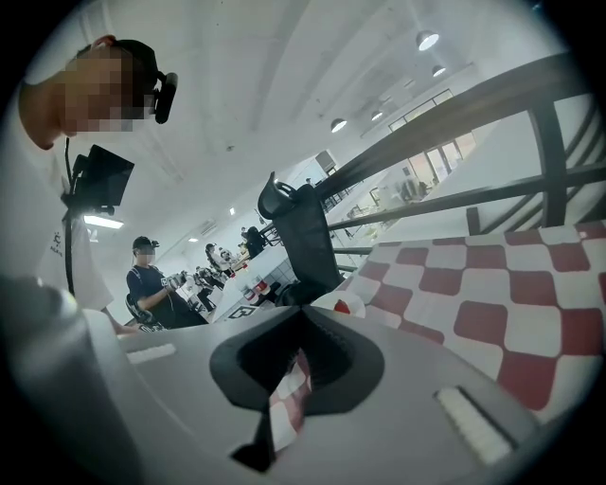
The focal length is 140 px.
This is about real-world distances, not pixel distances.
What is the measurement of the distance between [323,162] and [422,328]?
631.5 centimetres

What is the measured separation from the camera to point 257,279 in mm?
902

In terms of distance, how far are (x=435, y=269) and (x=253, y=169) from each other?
5047 mm

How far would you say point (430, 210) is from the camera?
362 mm

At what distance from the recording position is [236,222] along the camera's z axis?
16.709ft

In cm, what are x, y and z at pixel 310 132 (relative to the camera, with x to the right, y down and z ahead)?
(21.3, -375.7, 435.0)

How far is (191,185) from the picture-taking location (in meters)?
3.429

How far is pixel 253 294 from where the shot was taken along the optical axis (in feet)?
2.926

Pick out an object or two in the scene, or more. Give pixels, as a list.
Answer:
- plate [331, 302]

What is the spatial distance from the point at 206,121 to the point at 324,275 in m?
3.876

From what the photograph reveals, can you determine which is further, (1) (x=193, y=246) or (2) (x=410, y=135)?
(1) (x=193, y=246)

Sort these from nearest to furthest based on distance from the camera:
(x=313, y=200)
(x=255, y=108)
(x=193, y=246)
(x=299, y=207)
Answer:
1. (x=313, y=200)
2. (x=299, y=207)
3. (x=255, y=108)
4. (x=193, y=246)

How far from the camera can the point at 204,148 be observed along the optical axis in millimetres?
2856

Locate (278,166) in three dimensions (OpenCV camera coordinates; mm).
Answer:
(-890, -2588, 4723)

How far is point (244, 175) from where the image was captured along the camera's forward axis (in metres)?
4.258

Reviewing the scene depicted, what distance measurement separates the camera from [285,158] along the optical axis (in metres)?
4.649

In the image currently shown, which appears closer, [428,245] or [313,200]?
[428,245]

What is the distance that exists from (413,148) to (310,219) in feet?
1.404
